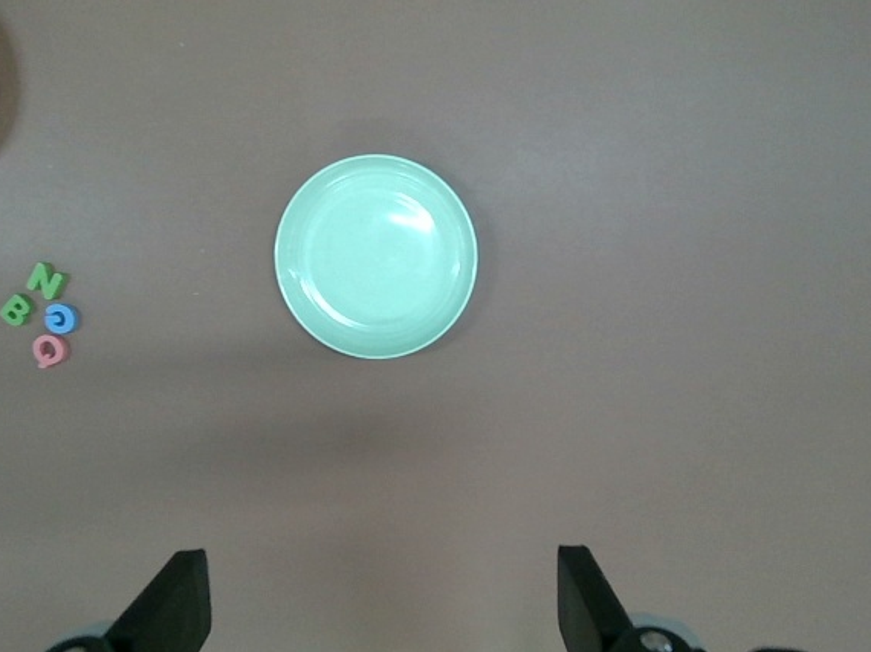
Can I get the width of the pale green plate? A rough figure will do.
0.20 metres

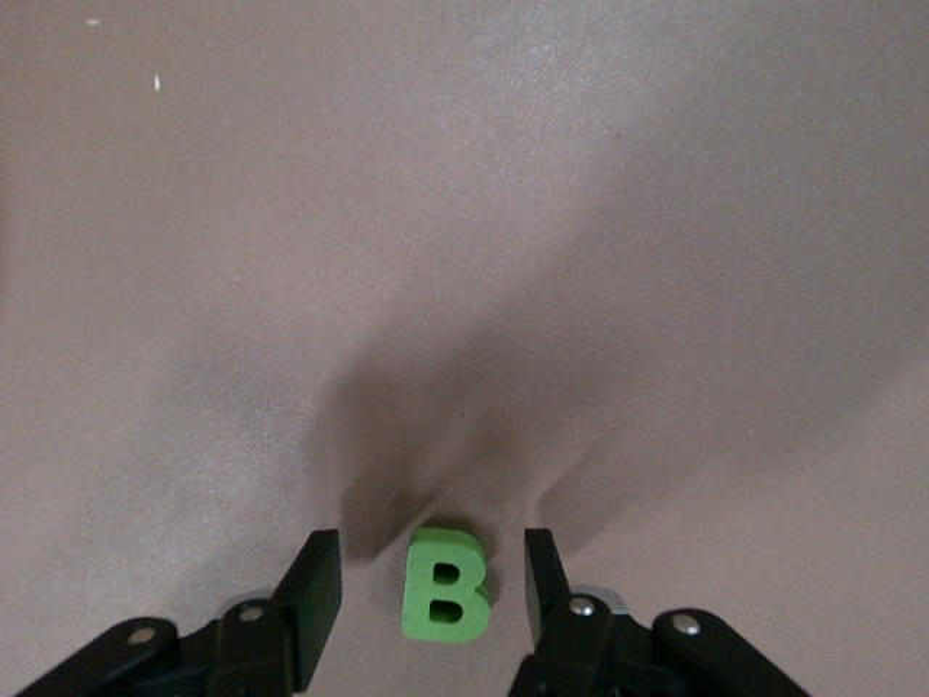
Can I get the width of the green letter? A rough figure will do.
0.02 metres

